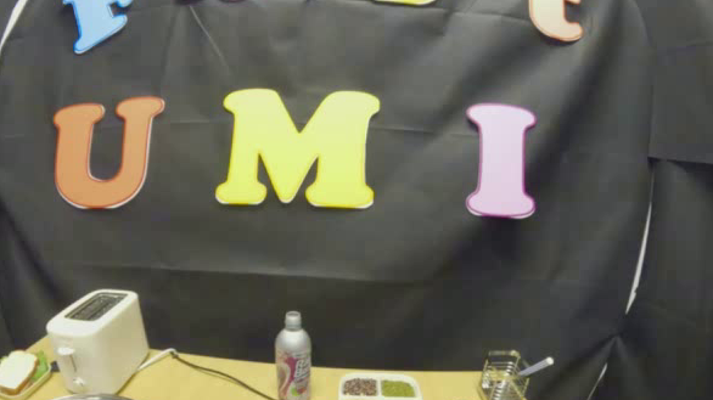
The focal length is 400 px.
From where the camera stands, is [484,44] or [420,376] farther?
[484,44]

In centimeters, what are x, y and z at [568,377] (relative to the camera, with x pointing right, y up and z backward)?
(58.0, -51.3, -85.0)

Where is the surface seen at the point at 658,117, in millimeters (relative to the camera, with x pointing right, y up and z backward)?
(753, 295, -767)

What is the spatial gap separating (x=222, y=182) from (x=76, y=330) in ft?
1.581

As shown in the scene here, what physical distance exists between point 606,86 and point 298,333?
97.0 centimetres

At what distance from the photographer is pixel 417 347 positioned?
0.879 metres

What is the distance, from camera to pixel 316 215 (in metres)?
0.875

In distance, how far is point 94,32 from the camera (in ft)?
2.782

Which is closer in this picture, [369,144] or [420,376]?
[420,376]

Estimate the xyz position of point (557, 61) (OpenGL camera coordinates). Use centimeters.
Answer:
(49.0, 42.6, -84.6)

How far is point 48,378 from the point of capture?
0.566m

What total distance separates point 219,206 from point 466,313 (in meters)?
0.640

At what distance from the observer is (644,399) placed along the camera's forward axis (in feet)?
2.092

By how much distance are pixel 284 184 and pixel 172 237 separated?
0.304 meters

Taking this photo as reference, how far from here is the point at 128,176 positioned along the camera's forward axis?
2.796 ft

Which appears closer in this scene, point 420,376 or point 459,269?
point 420,376

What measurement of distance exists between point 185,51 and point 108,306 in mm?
704

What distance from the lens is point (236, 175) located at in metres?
0.875

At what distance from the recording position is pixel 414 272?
0.871 metres

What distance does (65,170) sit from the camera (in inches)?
32.79

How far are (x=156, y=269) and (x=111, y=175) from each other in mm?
297
